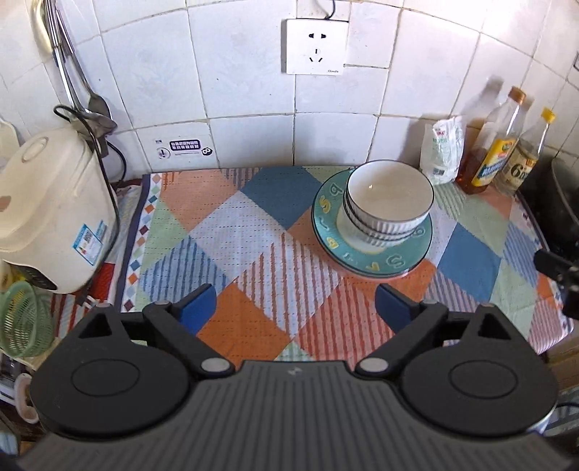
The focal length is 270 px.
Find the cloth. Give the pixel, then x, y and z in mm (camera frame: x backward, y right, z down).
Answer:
(232, 232), at (-455, -104, 12)

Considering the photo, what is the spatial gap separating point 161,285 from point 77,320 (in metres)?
0.200

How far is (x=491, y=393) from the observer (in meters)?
0.040

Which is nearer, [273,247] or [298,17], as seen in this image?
[298,17]

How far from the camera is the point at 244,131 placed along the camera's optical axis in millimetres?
463

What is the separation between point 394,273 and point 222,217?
305 millimetres

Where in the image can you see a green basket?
[22,319]

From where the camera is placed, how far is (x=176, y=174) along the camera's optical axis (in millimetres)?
510

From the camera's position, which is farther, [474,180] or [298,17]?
[474,180]

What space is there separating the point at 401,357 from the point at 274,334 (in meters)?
0.333

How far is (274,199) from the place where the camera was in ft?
1.612

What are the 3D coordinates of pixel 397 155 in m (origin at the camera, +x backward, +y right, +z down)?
(-0.525, 0.221, -0.146)

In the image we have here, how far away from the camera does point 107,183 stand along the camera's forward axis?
1.316ft

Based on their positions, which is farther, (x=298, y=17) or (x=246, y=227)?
(x=246, y=227)

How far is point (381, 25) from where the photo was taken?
0.970 ft

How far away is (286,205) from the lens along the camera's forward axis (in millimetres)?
485

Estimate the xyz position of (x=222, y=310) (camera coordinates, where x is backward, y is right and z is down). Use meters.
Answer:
(-0.383, -0.105, 0.128)

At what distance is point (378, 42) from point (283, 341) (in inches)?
18.23

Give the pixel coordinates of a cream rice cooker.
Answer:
(47, 214)

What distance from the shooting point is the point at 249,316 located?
38.0cm
